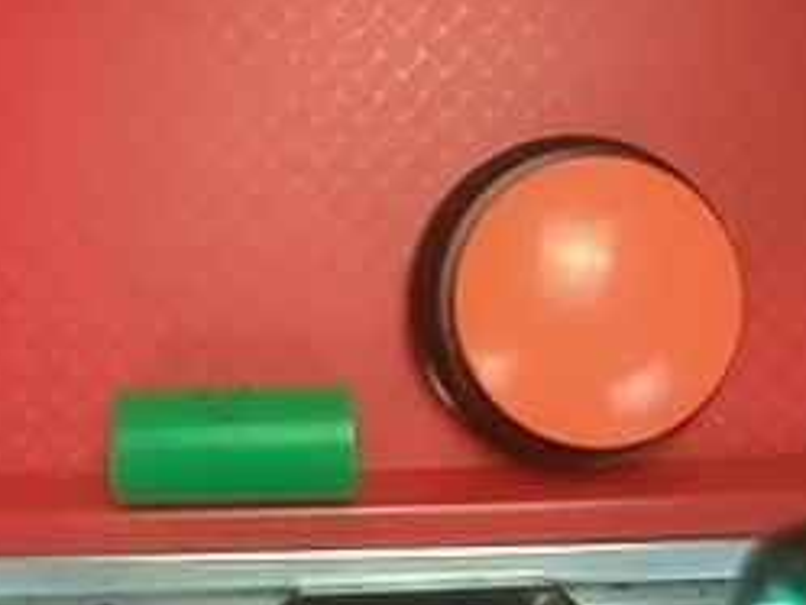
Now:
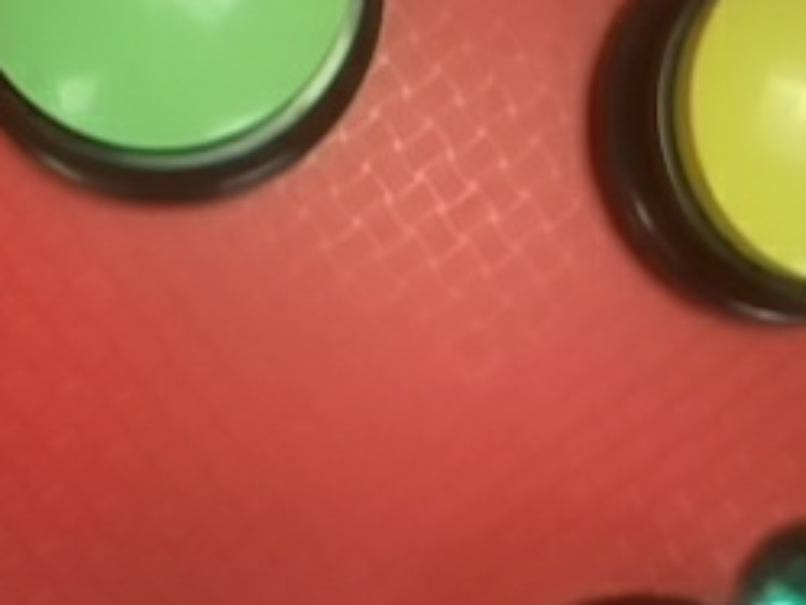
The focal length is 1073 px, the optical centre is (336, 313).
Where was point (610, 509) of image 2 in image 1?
[495, 81]
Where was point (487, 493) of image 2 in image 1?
[391, 83]
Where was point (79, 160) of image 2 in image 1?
out of view
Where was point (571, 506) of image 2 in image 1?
[462, 83]
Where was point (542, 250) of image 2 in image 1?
out of view
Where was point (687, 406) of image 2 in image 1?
out of view
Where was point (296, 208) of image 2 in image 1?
out of view
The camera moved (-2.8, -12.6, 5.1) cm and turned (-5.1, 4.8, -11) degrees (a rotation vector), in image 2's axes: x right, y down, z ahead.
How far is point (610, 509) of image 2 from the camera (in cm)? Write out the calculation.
In image 1: (495, 81)
Lens distortion: small
Corrected for the turn = (495, 81) rotated by (5.1, -4.8, 11) degrees = (458, 9)
Parallax in y = 9 - 509 = -500 px
Pixels from centre = 9 - 313 = -304 px
Depth = (focal length * move down - pixels from centre * move ahead) / parallax = (1073 * (-12.6) - (-304) * 5.1) / (-500) = (-13519.8 - (-1550.4)) / (-500) = -11969.4 / (-500) = 23.9 cm
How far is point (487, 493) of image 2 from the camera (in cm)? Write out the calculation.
In image 1: (391, 83)
Lens distortion: small
Corrected for the turn = (391, 83) rotated by (5.1, -4.8, 11) degrees = (355, -11)
Parallax in y = -11 - 493 = -504 px
Pixels from centre = -11 - 313 = -324 px
Depth = (focal length * move down - pixels from centre * move ahead) / parallax = (1073 * (-12.6) - (-324) * 5.1) / (-504) = (-13519.8 - (-1652.4)) / (-504) = -11867.4 / (-504) = 23.5 cm
